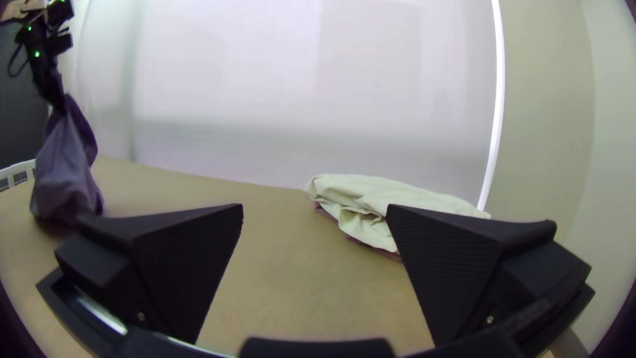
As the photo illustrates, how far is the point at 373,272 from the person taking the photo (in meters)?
0.274

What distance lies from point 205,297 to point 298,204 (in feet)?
1.399

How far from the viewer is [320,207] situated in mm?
462

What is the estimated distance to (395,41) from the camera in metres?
0.575

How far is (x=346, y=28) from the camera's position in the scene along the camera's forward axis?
577 millimetres

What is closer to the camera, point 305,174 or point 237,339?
point 237,339

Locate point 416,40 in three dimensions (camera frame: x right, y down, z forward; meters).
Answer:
(0.288, -0.330, 0.569)

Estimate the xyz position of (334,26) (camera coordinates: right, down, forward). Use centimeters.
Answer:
(4.4, -35.7, 57.8)

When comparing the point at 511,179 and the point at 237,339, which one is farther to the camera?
the point at 511,179

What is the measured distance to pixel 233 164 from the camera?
664mm

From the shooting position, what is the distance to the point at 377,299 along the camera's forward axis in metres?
0.222

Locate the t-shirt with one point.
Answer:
(64, 176)

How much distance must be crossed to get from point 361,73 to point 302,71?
0.164 metres

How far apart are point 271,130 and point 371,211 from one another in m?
0.403

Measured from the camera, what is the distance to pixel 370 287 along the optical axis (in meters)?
0.244

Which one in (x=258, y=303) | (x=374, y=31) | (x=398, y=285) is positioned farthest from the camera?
(x=374, y=31)

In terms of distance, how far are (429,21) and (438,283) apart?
28.69 inches

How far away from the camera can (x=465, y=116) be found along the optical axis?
599 mm
